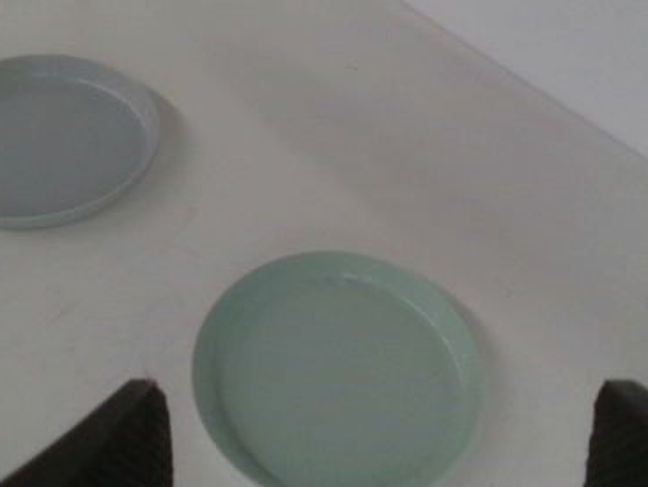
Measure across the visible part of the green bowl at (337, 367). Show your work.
Real span ≈ 18.5 cm
Edges: (193, 381), (480, 381)
Span in pixels = 480 - 193 = 287 px
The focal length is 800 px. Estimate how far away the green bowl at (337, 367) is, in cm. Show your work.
Distance = focal length × real span / span in pixels = 800 × 18.5 / 287 = 51.6 cm
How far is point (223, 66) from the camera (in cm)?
71.1
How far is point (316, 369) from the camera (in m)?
0.528
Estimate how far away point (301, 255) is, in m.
0.564
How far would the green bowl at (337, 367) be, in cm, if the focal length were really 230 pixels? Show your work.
Distance = focal length × real span / span in pixels = 230 × 18.5 / 287 = 14.8 cm
